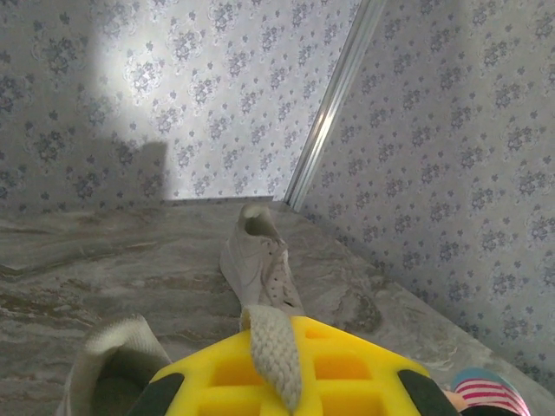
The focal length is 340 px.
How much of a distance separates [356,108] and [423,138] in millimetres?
188

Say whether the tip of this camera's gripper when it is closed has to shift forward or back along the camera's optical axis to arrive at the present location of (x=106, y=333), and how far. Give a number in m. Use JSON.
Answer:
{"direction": "forward", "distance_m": 0.138}

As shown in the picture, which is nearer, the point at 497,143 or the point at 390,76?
the point at 497,143

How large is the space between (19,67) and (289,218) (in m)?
0.571

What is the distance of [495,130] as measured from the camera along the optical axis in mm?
664

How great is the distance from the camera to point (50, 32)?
431mm

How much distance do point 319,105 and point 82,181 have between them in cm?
58.1

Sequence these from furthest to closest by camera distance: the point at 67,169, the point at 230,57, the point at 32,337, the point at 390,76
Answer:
1. the point at 390,76
2. the point at 230,57
3. the point at 67,169
4. the point at 32,337

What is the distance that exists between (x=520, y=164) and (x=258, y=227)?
20.27 inches

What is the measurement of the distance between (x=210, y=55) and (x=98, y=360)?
529mm

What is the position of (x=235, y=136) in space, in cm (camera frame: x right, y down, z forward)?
(-10.0, -15.6, 73.6)

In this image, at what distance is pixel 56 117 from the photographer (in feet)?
1.584

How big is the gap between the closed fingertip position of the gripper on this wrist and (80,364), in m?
0.194

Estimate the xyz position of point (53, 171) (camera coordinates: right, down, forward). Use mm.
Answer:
(-349, -57, 514)

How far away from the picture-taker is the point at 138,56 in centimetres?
51.8

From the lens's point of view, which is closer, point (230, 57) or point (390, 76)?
point (230, 57)

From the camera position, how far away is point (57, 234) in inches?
18.83

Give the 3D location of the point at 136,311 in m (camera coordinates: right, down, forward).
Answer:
(-0.174, 0.124, 0.406)

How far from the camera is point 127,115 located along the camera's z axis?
1.811 ft

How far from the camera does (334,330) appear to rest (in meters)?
0.081

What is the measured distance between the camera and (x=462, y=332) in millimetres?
637

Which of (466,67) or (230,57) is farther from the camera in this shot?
(466,67)

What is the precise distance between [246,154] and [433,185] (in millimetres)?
423

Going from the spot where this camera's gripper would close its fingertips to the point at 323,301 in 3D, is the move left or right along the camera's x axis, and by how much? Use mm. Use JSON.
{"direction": "right", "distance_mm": 69}

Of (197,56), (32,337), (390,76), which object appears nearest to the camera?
(32,337)

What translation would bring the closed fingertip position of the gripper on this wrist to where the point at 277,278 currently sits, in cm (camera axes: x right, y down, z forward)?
(-0.7, 5.3, 33.7)

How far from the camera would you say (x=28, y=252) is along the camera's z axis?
1.402 feet
